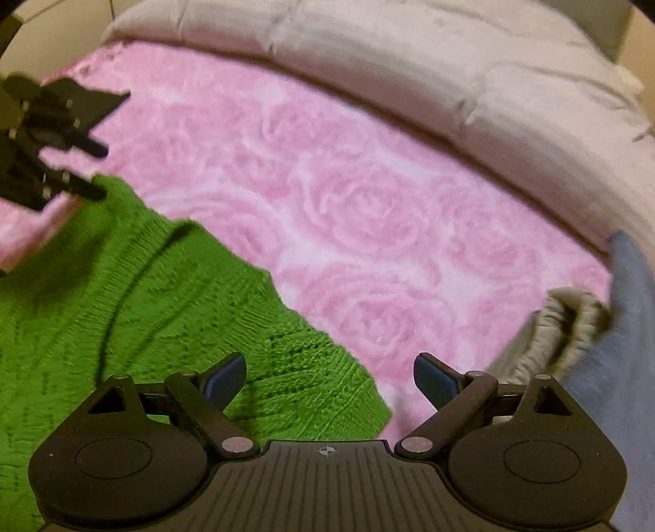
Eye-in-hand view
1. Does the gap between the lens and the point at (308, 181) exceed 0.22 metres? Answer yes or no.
Yes.
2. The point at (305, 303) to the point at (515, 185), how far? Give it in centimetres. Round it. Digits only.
30
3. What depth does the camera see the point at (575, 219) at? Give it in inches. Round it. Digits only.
11
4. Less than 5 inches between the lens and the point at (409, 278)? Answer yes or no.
No.
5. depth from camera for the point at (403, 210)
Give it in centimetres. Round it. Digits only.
28
